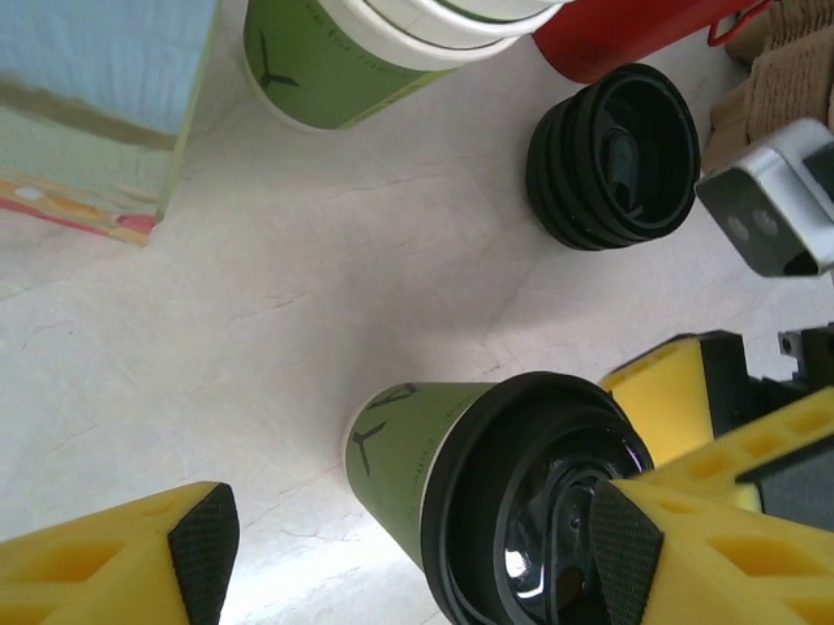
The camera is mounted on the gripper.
What horizontal-and-vertical displacement aligns the gripper with the green paper cup at <329, 64> (inches)? Use signs: + is right and down.
(-1.1, -2.9)
